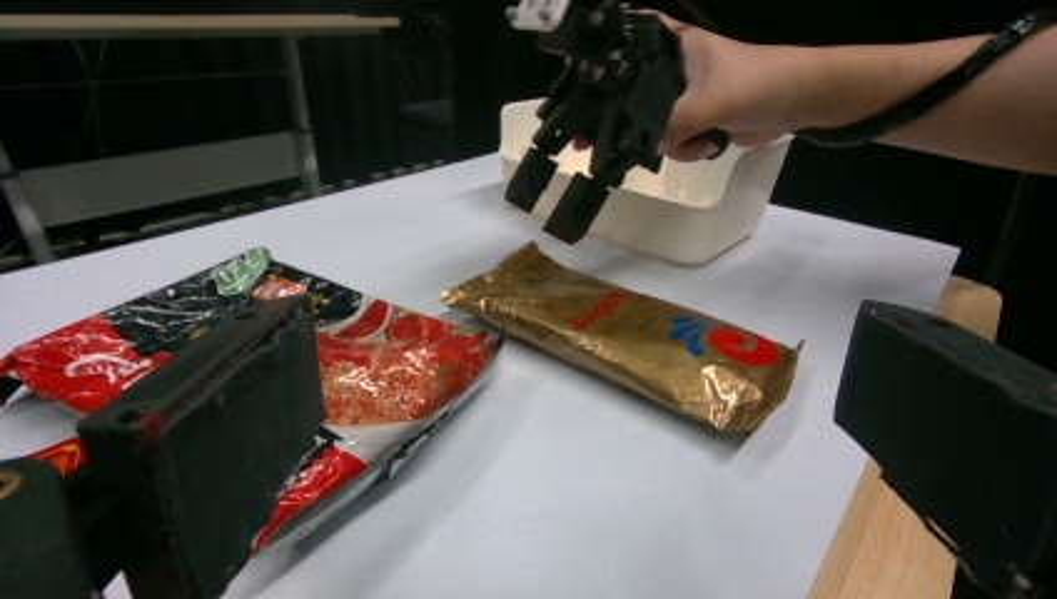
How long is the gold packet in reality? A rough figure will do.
0.19 metres.
